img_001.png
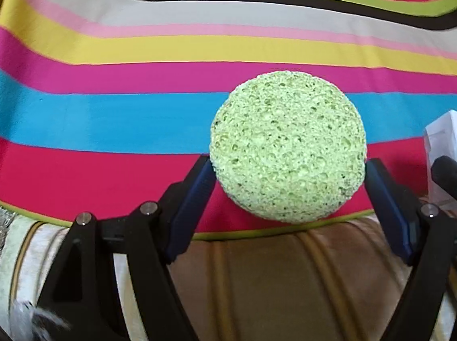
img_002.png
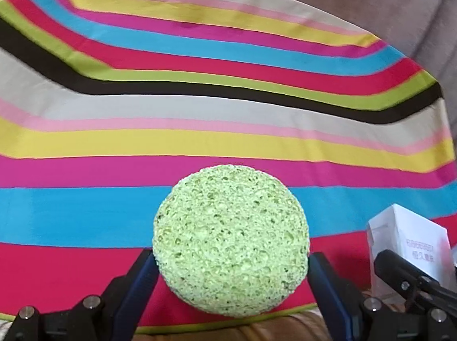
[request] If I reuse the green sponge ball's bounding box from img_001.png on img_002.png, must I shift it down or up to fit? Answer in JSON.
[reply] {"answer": "down"}
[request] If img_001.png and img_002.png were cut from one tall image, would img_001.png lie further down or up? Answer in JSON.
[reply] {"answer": "down"}
